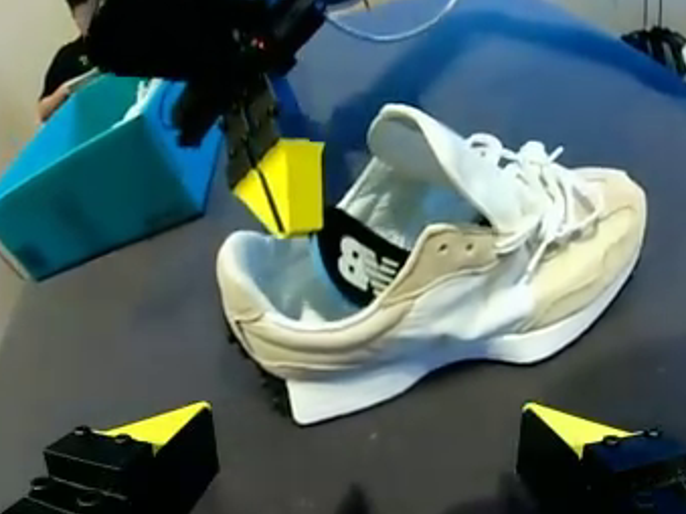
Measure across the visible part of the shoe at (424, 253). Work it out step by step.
Physical size ≈ 14.7 cm
Endpoints: (361, 177), (517, 363)
Apparent size = √((517 − 361)² + (363 − 177)²) = 243 px
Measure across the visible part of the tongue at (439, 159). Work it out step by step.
Physical size ≈ 8.6 cm
Endpoints: (375, 121), (521, 208)
Apparent size = √((521 − 375)² + (208 − 121)²) = 170 px
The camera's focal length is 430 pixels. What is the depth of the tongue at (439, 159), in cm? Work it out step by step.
Distance from the camera = focal length × physical size / apparent size = 430 × 8.6 / 170 = 21.8 cm
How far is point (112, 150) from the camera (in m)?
0.376
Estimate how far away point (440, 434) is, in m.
0.236
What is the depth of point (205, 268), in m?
0.395
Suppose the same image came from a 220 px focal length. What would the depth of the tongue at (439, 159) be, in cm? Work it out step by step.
Distance from the camera = focal length × physical size / apparent size = 220 × 8.6 / 170 = 11.1 cm
